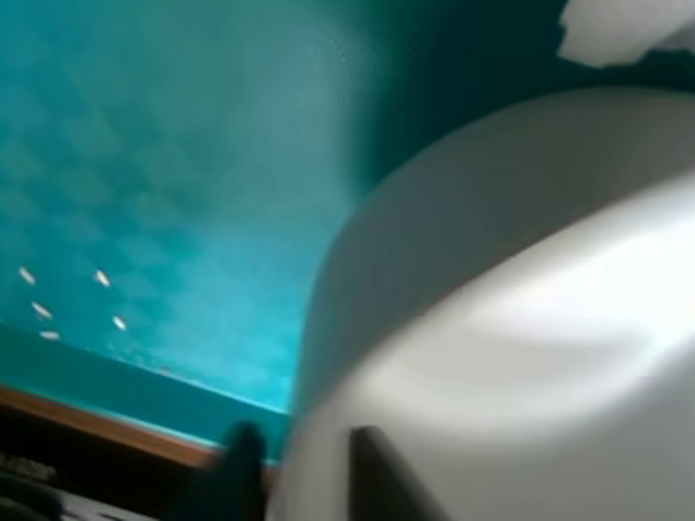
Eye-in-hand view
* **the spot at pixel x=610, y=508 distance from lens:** 136 mm
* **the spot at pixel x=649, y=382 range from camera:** 138 mm
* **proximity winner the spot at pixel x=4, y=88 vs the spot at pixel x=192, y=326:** the spot at pixel x=4, y=88
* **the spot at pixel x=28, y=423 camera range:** 274 mm
